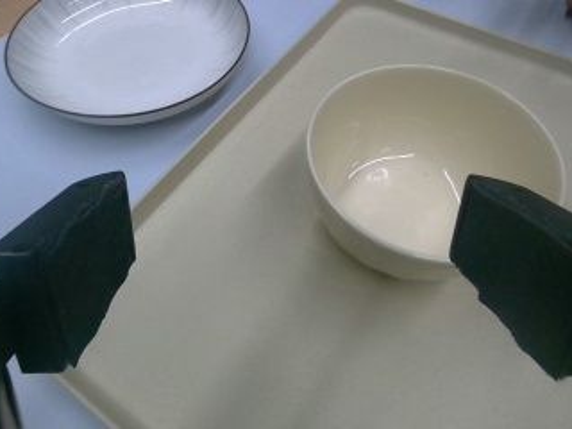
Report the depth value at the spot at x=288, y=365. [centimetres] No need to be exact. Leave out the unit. 20
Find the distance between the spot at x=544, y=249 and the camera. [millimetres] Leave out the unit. 73
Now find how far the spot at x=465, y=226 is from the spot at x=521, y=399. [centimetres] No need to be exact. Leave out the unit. 15
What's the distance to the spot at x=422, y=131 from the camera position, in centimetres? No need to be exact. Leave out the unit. 24
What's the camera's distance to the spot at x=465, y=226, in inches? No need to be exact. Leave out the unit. 4
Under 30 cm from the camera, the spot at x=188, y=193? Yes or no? Yes.
